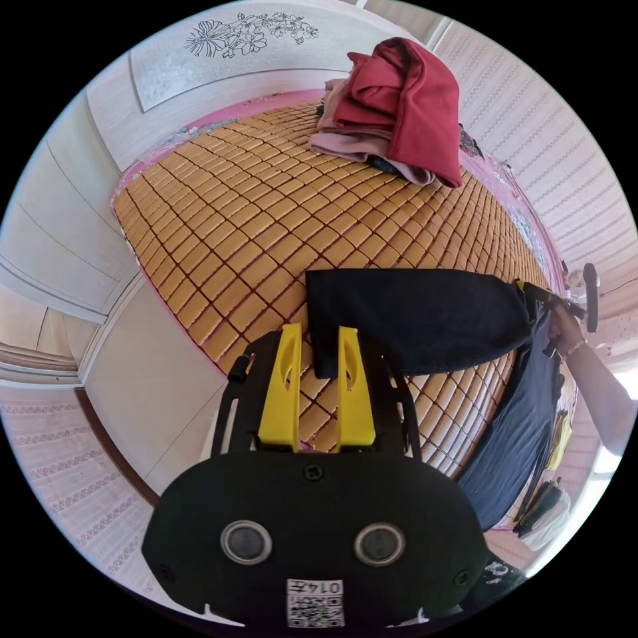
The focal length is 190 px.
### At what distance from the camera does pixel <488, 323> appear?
23.7 cm.

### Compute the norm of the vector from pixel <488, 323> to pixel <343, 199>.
30.8 cm.

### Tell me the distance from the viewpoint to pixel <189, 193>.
20.6 cm.

